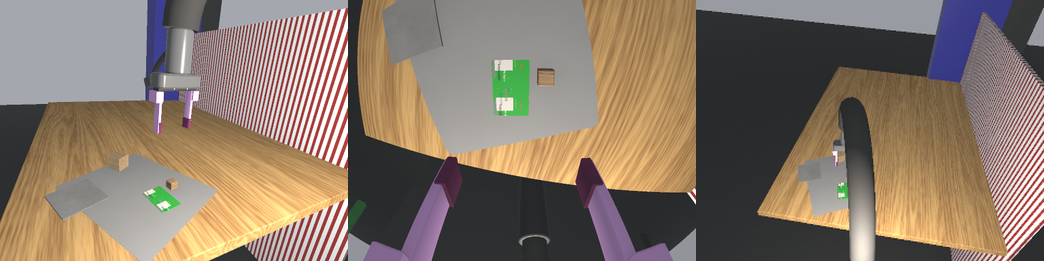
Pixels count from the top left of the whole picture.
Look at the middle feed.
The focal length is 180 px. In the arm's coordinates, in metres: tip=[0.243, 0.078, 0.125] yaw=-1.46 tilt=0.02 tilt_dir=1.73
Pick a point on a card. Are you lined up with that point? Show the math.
Card: pixel (511, 87)
Where the gripper would land: (522, 92)
Gap right in the image: about -0.016 m
Gap up in the image: about 0.008 m
Image right, in the arm's axes = (cos(yaw), sin(yaw)) = (cos(-1.46), sin(-1.46)) = (0.111, -0.994)
Image up, in the arm's axes = (-sin(yaw), cos(yaw)) = (0.994, 0.111)
Move = gap right * image right + gap up * image up = -0.016 * (0.111, -0.994) + 0.008 * (0.994, 0.111) = (0.006, 0.017) m
New position = tip + move = (0.243, 0.078) + (0.006, 0.017) = (0.249, 0.095) m
Length of the move = sqrt(0.006^2 + 0.017^2) = 0.018 m
Lined up (within 0.02 m)? 0.018 < 0.02, so yes
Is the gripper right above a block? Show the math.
Block: pixel (545, 77)
Where the gripper would land: (522, 92)
Gap right in the image: about 0.031 m
Gap up in the image: about 0.028 m
Image right, in the arm's axes = (cos(yaw), sin(yaw)) = (cos(-1.46), sin(-1.46)) = (0.111, -0.994)
Image up, in the arm's axes = (-sin(yaw), cos(yaw)) = (0.994, 0.111)
Move = gap right * image right + gap up * image up = 0.031 * (0.111, -0.994) + 0.028 * (0.994, 0.111) = (0.031, -0.028) m
New position = tip + move = (0.243, 0.078) + (0.031, -0.028) = (0.274, 0.050) m
Length of the move = sqrt(0.031^2 + (-0.028)^2) = 0.042 m
Lined up (within 0.02 m)? 0.042 >= 0.02, so no
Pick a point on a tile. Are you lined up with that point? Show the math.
Tile: pixel (411, 29)
Where the gripper would land: (522, 92)
Gap right in the image: about -0.171 m
Gap up in the image: about 0.112 m
Image right, in the arm's axes = (cos(yaw), sin(yaw)) = (cos(-1.46), sin(-1.46)) = (0.111, -0.994)
Image up, in the arm's axes = (-sin(yaw), cos(yaw)) = (0.994, 0.111)
Move = gap right * image right + gap up * image up = -0.171 * (0.111, -0.994) + 0.112 * (0.994, 0.111) = (0.092, 0.182) m
New position = tip + move = (0.243, 0.078) + (0.092, 0.182) = (0.335, 0.260) m
Length of the move = sqrt(0.092^2 + 0.182^2) = 0.204 m
Lined up (within 0.02 m)? 0.204 >= 0.02, so no
